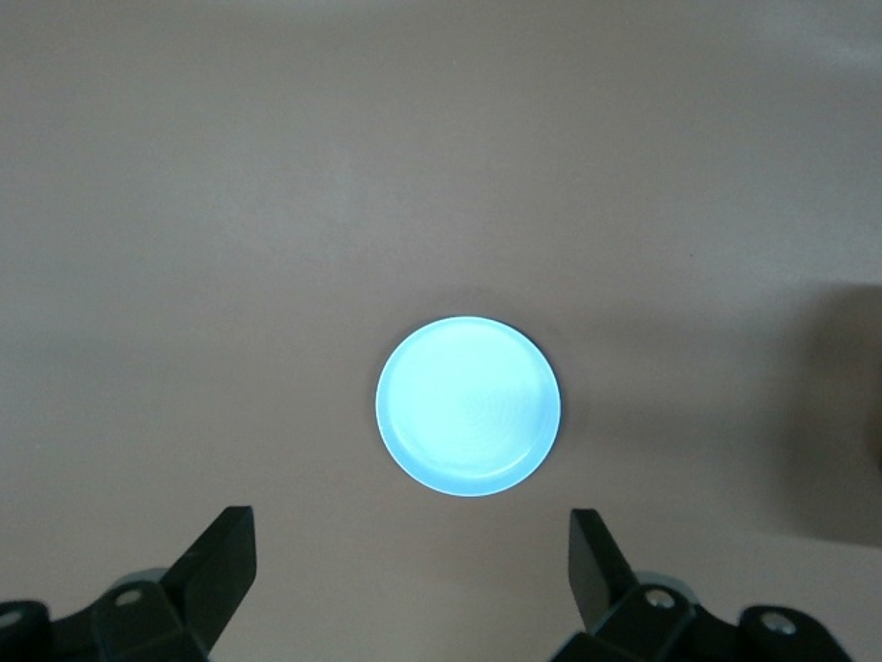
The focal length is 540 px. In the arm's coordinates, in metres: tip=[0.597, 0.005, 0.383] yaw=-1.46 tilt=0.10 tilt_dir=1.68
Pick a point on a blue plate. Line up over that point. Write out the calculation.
Blue plate: at (466, 389)
Where the gripper would land: (472, 364)
Offset right in the picture ≈ -0.007 m
Offset up in the picture ≈ -0.026 m
Picture right, in the arm's axes = (cos(yaw), sin(yaw)) = (cos(-1.46), sin(-1.46)) = (0.111, -0.994)
Picture up, in the arm's axes = (-sin(yaw), cos(yaw)) = (0.994, 0.111)
Move = offset right × picture right + offset up × picture up = -0.007 × (0.111, -0.994) + (-0.026) × (0.994, 0.111) = (-0.027, 0.004) m
Target = tip + move = (0.597, 0.005) + (-0.027, 0.004) = (0.570, 0.009) m
Distance to move = √((-0.027)² + 0.004²) = 0.027 m
Lined up to begin with (within 0.02 m)? 0.027 ≥ 0.02, so no
